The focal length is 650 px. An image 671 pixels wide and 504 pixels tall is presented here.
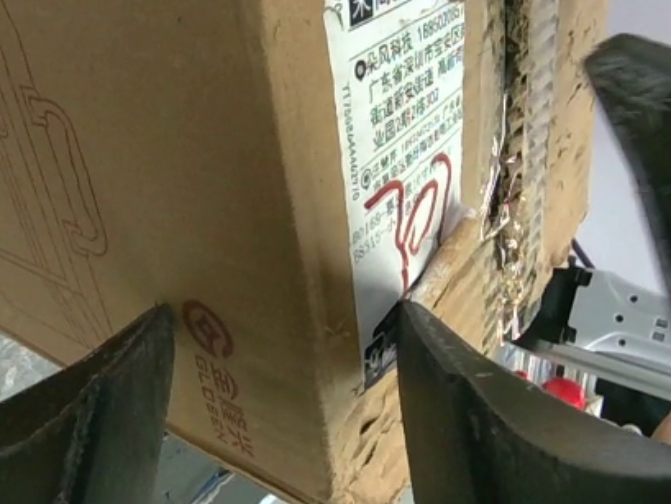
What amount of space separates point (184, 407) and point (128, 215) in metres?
0.06

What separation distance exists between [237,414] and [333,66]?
8.5 cm

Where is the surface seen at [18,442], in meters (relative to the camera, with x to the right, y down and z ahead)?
(-0.035, 0.021, 0.070)

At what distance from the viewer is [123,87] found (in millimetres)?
112

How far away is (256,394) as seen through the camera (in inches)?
5.52

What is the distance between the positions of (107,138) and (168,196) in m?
0.02

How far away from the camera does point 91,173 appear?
0.13m

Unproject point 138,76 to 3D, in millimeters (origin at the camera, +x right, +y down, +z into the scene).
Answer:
(-34, -30, 108)

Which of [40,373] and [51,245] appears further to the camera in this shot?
[40,373]

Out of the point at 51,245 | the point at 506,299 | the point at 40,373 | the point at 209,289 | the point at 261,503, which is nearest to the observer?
the point at 209,289

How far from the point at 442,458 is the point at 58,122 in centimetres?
9.9

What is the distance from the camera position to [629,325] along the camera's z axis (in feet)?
1.65

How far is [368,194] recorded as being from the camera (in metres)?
0.12

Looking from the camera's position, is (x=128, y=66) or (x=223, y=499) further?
(x=223, y=499)

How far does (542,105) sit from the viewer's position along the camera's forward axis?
191 millimetres

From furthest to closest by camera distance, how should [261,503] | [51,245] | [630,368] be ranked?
[630,368] → [261,503] → [51,245]

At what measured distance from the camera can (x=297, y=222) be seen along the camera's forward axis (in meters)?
0.11

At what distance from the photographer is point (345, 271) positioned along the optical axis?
0.12 meters

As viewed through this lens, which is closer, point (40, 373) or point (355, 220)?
point (355, 220)

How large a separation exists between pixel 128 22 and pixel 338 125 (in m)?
0.04

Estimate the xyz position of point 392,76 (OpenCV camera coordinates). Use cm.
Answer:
(1.1, -3.3, 12.0)

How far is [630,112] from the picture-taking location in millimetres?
144

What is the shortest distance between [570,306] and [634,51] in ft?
1.38
